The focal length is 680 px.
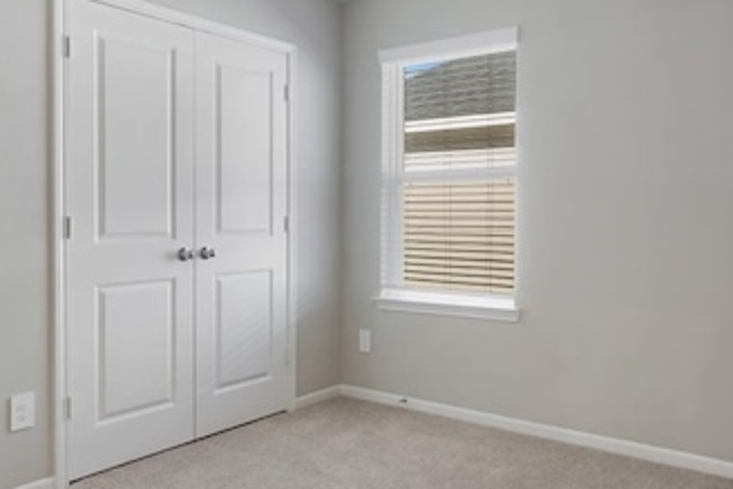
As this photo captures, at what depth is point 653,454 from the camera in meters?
3.11

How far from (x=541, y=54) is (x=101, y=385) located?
2.62m

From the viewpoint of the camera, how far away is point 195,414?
3476 millimetres

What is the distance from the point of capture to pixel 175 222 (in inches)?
132

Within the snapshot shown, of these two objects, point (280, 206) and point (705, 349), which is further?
point (280, 206)

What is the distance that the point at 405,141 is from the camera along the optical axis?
4059mm

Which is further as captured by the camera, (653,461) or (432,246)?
(432,246)

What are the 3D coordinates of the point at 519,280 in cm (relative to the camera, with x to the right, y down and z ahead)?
(81, 18, 354)

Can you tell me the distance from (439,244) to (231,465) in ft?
5.40

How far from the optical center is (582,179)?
3.29 metres

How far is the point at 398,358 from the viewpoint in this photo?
4.05 meters

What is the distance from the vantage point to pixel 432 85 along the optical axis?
3.93 meters

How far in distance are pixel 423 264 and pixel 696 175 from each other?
5.33 ft

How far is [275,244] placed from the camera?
387 cm

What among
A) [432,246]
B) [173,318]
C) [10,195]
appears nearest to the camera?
[10,195]

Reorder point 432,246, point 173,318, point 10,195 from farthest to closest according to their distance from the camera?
point 432,246 → point 173,318 → point 10,195

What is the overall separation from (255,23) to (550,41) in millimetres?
1573

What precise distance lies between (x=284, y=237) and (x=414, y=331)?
925 mm

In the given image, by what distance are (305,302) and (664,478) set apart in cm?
213

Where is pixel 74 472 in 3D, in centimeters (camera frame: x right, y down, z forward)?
(-122, 95, 298)

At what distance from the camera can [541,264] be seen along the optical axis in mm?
3454

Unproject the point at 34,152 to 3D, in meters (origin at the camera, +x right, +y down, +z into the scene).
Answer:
(-1.34, -0.38, 2.82)

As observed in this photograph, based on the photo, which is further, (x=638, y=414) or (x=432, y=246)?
(x=432, y=246)
